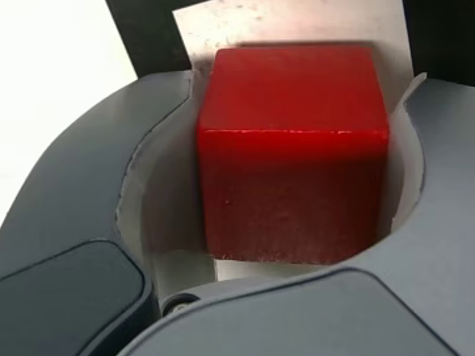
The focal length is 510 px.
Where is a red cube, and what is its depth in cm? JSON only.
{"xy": [293, 122], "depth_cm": 10.9}
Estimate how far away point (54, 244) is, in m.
0.076
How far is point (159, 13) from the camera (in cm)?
14.9
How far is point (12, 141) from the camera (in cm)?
18.1
